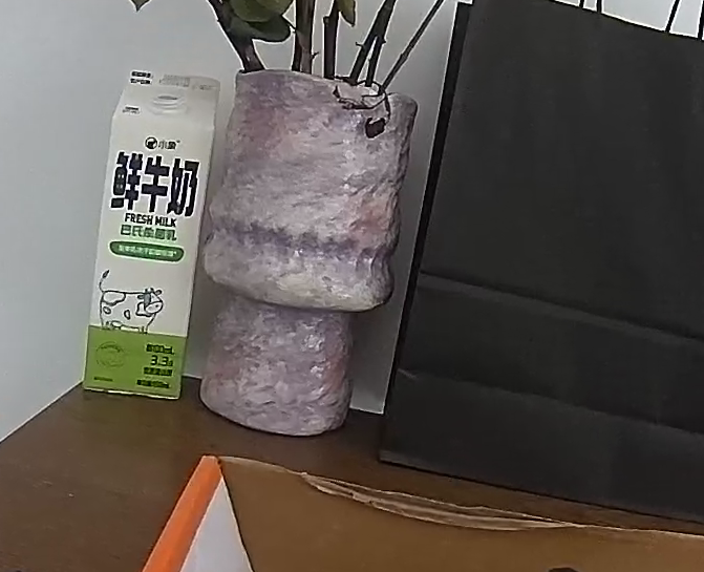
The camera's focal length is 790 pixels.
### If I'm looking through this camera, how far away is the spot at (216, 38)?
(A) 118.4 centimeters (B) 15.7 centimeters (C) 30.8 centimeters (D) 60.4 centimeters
D

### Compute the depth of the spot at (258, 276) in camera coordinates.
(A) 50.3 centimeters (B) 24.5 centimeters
A

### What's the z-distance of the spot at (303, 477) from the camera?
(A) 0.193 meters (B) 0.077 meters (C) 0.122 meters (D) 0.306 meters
D

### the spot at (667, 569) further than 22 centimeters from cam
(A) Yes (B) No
A

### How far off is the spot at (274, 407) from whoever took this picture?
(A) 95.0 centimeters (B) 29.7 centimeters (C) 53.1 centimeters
C

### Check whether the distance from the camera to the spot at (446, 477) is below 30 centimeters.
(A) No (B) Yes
A

